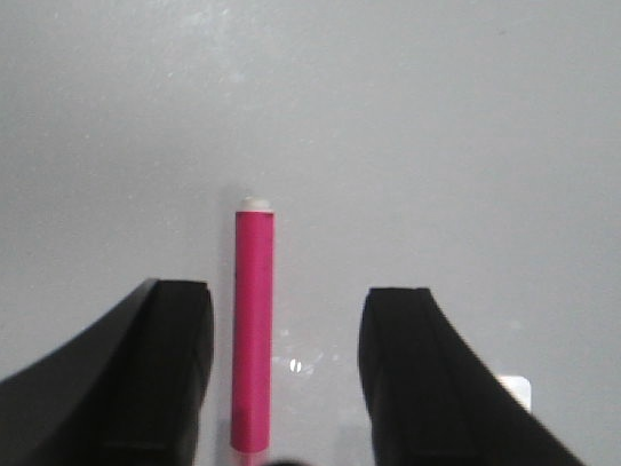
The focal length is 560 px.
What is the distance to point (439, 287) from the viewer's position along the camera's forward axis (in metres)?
0.24

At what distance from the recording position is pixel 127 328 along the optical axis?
3.65 inches

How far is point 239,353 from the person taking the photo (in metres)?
0.23

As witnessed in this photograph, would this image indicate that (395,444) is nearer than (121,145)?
Yes

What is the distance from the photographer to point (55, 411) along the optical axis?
0.07 m

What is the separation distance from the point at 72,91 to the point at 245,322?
0.12m

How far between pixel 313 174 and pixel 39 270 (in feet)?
0.39

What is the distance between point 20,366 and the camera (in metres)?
0.22

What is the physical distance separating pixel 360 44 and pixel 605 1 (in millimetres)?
114

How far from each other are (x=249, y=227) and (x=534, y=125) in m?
0.13

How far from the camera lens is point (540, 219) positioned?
9.70 inches

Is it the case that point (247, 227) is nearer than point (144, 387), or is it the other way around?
point (144, 387)

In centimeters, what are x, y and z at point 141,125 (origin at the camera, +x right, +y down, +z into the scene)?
(-7.0, -4.5, 22.9)

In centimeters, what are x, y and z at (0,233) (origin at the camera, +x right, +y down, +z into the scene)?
(-12.3, 0.0, 22.2)

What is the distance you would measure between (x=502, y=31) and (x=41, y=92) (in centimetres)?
19.9

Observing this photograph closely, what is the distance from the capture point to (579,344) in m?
0.25

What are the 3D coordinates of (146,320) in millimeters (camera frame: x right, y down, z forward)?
(-29, 15, 101)

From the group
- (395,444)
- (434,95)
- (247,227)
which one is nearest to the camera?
(395,444)

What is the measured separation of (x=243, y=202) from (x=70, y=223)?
2.75 inches

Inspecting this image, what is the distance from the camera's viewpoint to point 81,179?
226 mm

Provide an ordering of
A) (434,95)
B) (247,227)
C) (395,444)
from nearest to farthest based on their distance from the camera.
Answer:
(395,444)
(247,227)
(434,95)

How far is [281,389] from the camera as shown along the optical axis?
23.4 cm

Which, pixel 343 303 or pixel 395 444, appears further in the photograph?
pixel 343 303
